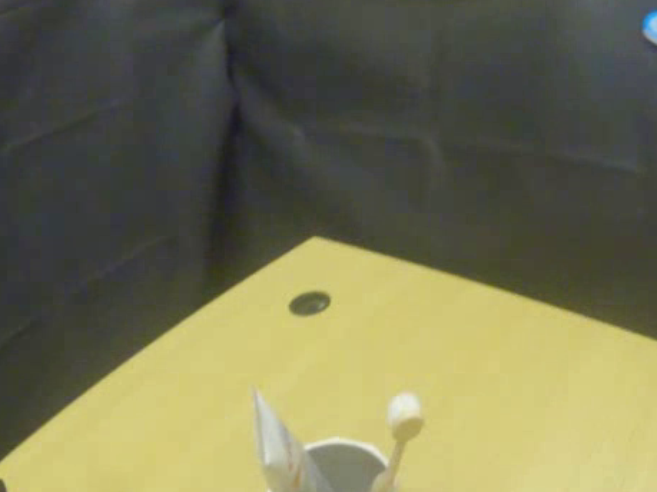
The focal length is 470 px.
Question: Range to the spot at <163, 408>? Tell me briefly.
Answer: 0.567 meters, roughly.

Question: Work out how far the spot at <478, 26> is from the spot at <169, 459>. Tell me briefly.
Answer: Around 0.744 meters.

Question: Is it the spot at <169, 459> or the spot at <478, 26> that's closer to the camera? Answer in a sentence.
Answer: I'd say the spot at <169, 459>.

